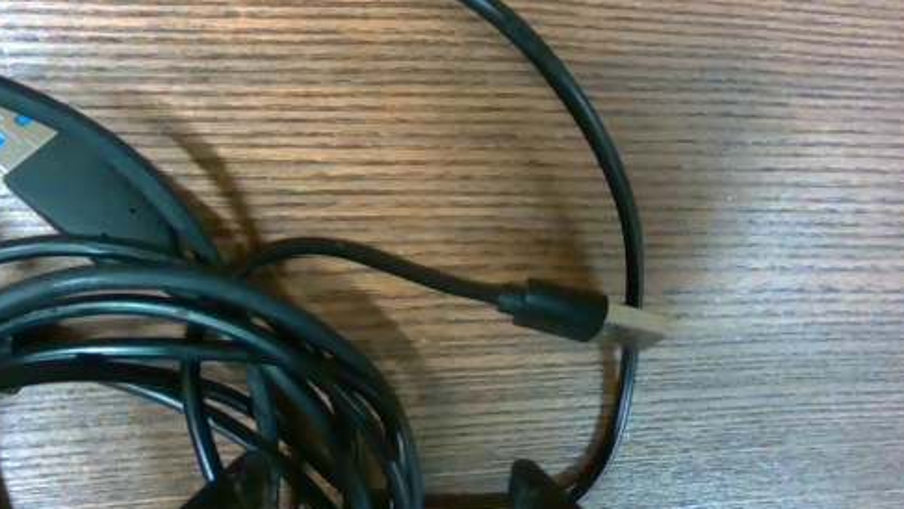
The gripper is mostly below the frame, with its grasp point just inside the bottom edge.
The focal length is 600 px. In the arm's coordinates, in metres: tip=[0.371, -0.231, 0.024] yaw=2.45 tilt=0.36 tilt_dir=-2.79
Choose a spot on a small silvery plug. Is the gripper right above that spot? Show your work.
Small silvery plug: at (619, 318)
Going straight down, the gripper lands at: (373, 438)
Gap right in the image ≈ 0.052 m
Gap up in the image ≈ 0.021 m
Image right, in the arm's axes = (cos(yaw), sin(yaw)) = (cos(2.45), sin(2.45)) = (-0.770, 0.638)
Image up, in the arm's axes = (-sin(yaw), cos(yaw)) = (-0.638, -0.770)
Move = gap right * image right + gap up * image up = 0.052 * (-0.770, 0.638) + 0.021 * (-0.638, -0.770) = (-0.053, 0.017) m
Target = tip + move = (0.371, -0.231) + (-0.053, 0.017) = (0.318, -0.214) m
Distance to move = sqrt((-0.053)^2 + 0.017^2) = 0.056 m
Lined up (within 0.02 m)? 0.056 >= 0.02, so no
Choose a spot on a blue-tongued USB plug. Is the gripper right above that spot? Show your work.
Blue-tongued USB plug: at (34, 145)
Going straight down, the gripper lands at: (373, 438)
Gap right in the image ≈ -0.059 m
Gap up in the image ≈ 0.054 m
Image right, in the arm's axes = (cos(yaw), sin(yaw)) = (cos(2.45), sin(2.45)) = (-0.770, 0.638)
Image up, in the arm's axes = (-sin(yaw), cos(yaw)) = (-0.638, -0.770)
Move = gap right * image right + gap up * image up = -0.059 * (-0.770, 0.638) + 0.054 * (-0.638, -0.770) = (0.011, -0.079) m
Target = tip + move = (0.371, -0.231) + (0.011, -0.079) = (0.382, -0.310) m
Distance to move = sqrt(0.011^2 + (-0.079)^2) = 0.080 m
Lined up (within 0.02 m)? 0.080 >= 0.02, so no
